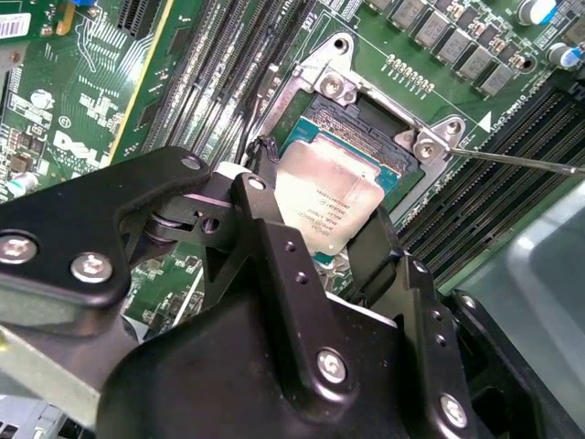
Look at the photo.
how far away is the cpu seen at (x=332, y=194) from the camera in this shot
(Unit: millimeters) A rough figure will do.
144 mm.

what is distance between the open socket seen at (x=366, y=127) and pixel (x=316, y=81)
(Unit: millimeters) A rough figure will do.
27 mm.

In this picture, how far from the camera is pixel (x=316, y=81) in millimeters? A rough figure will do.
140 mm.

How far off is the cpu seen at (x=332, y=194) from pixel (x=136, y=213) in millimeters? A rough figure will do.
81 mm.

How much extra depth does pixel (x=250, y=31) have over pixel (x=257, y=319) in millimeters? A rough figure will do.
62 mm.

